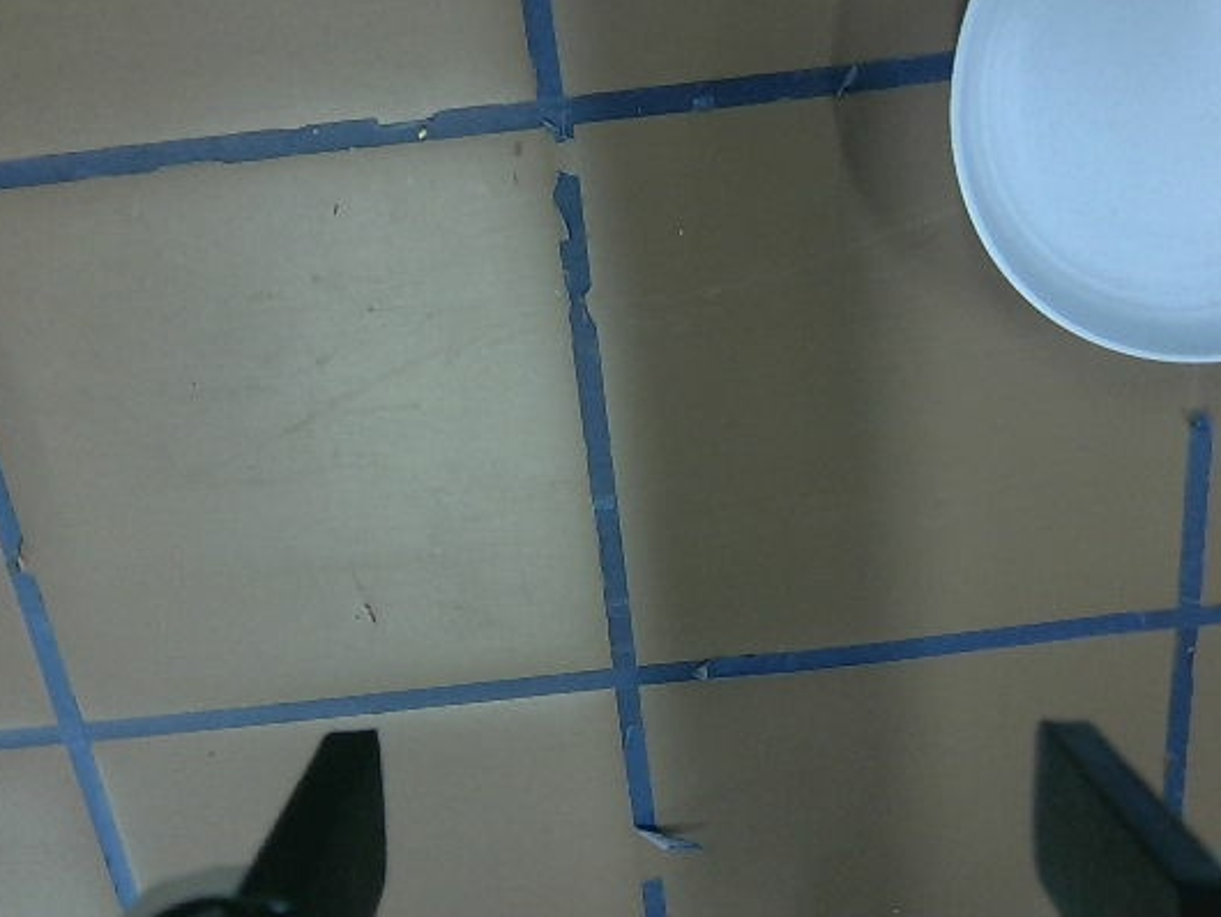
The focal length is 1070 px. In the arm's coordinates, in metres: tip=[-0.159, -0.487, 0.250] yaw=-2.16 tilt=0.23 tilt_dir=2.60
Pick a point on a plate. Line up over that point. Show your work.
Plate: at (1153, 88)
Spot straight below the gripper: (640, 296)
Error right in the image ≈ 0.185 m
Error up in the image ≈ 0.076 m
Image right, in the arm's axes = (cos(yaw), sin(yaw)) = (cos(-2.16), sin(-2.16)) = (-0.556, -0.831)
Image up, in the arm's axes = (-sin(yaw), cos(yaw)) = (0.831, -0.556)
Move = error right × image right + error up × image up = 0.185 × (-0.556, -0.831) + 0.076 × (0.831, -0.556) = (-0.040, -0.196) m
Target = tip + move = (-0.159, -0.487) + (-0.040, -0.196) = (-0.199, -0.683) m
Length of the move = √((-0.040)² + (-0.196)²) = 0.200 m
Lined up to begin with (within 0.02 m)? 0.200 ≥ 0.02, so no
